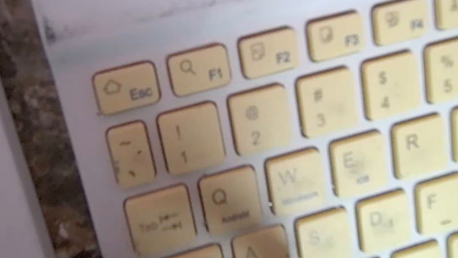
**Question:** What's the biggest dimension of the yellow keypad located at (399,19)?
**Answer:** 15mm.

